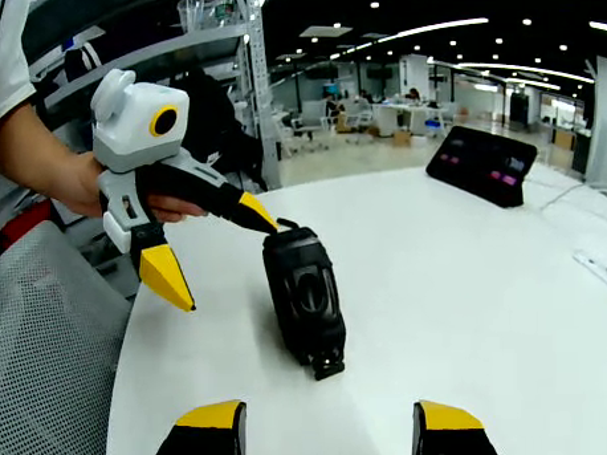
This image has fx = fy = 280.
Question: Under 94 cm from the camera, the surface at (400, 173)? Answer yes or no.
Answer: yes

Question: What's the distance from my viewpoint to the surface at (166, 153)? No need to be exact. Reply in plain English.
Answer: Maybe 21 cm.

Question: What's the range from the camera to the surface at (216, 295)? No need to be exact. Reply in plain English.
Answer: The camera is 30 cm from the surface at (216, 295).

Question: Check if the surface at (172, 149) is closer to camera than the surface at (408, 182). Answer yes or no.
Answer: yes

Question: Find the depth of the surface at (541, 110). No need to be exact. Reply in plain English.
Answer: 355 cm.

Question: Not the pixel distance, the real one: how far is the surface at (216, 295) from the surface at (541, 110)? No need to be exact. Reply in plain English.
Answer: roughly 605 cm

Question: What's the distance from my viewpoint to the surface at (540, 334)? No need to be exact. Reply in plain English.
Answer: Somewhere near 17 cm.

